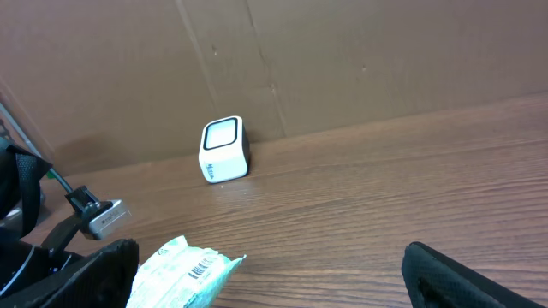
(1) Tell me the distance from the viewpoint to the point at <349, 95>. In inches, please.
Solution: Looks like 22.7 inches.
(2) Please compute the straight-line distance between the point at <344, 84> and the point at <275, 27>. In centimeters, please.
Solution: roughly 17.9 centimeters
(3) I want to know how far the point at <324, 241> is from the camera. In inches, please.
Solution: It's about 13.2 inches away.
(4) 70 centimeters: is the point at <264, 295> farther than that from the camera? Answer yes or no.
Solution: No.
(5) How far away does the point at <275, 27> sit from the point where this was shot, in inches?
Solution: I'd estimate 21.5 inches.
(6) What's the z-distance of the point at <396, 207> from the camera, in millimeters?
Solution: It's about 351 millimeters away.
